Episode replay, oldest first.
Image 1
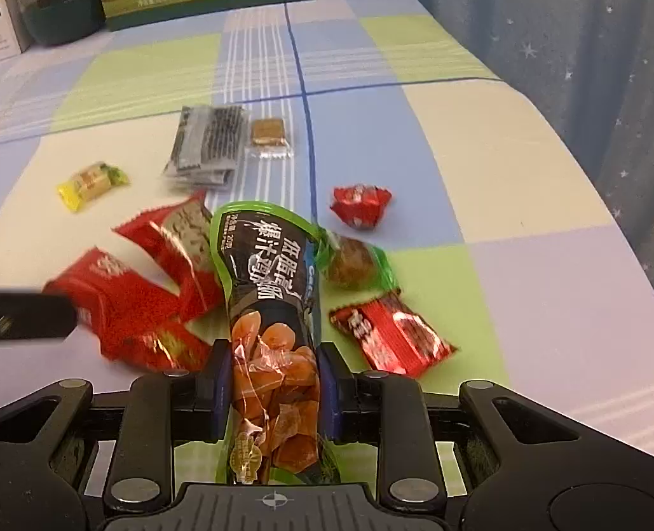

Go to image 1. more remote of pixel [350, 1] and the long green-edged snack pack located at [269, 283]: pixel [350, 1]
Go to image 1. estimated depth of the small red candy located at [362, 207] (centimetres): 23.3
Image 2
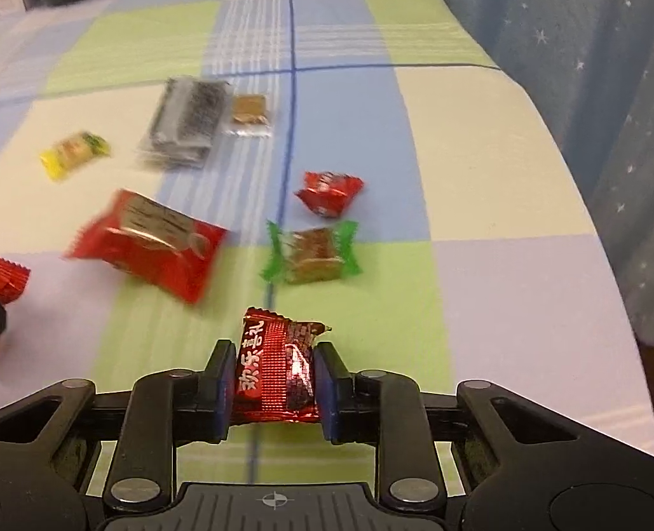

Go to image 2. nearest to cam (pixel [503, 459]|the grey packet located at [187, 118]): pixel [503, 459]
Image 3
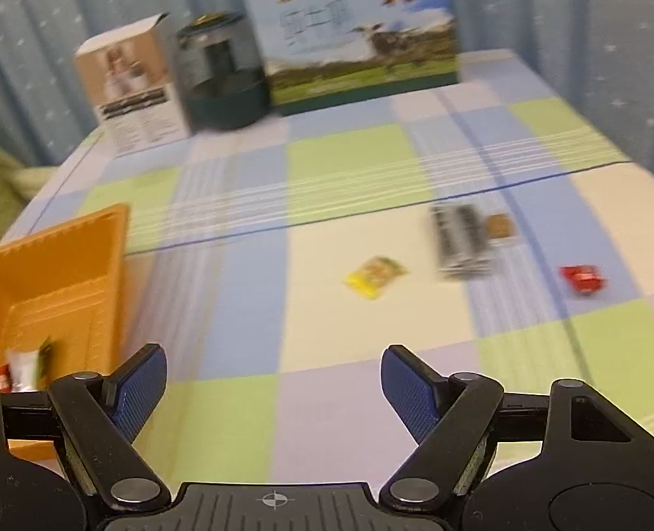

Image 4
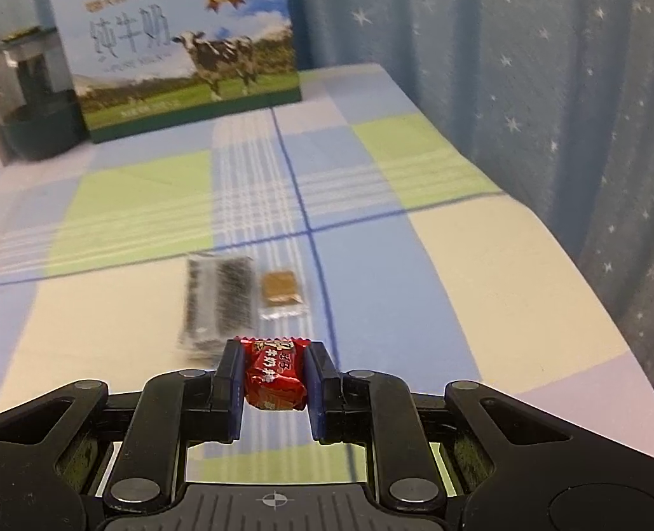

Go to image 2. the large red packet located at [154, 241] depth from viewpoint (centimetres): 19.7
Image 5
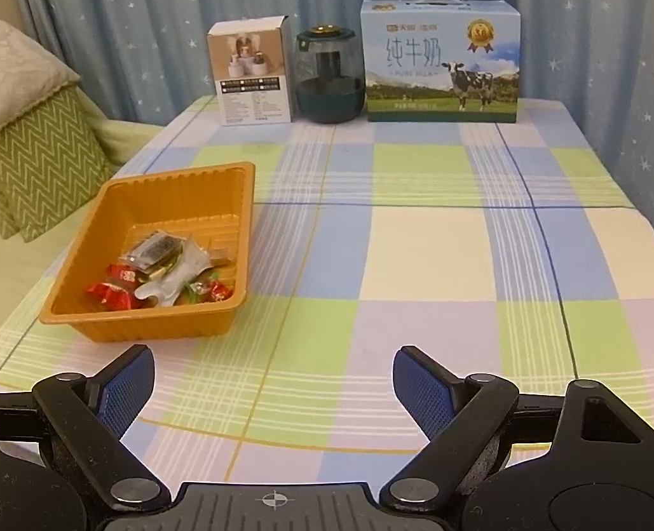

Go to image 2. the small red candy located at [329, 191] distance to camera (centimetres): 22.9
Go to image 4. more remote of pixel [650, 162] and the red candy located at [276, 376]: pixel [650, 162]
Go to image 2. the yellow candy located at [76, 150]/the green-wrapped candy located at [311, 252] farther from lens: yellow candy
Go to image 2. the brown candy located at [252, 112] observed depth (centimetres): 28.9
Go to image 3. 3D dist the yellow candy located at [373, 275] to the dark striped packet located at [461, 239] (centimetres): 8.0
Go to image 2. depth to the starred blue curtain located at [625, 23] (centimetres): 61.6
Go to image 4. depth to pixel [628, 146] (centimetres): 79.2
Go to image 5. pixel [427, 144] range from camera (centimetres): 74.1
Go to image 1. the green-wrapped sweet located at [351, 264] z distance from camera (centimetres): 21.1
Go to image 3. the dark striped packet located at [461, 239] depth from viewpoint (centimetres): 38.7
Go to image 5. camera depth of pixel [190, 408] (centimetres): 40.6
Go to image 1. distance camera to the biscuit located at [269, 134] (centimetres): 29.6
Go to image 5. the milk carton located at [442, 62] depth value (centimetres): 74.1
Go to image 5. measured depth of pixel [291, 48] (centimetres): 80.5
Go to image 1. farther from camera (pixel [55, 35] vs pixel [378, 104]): pixel [55, 35]
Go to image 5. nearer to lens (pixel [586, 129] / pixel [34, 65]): pixel [586, 129]
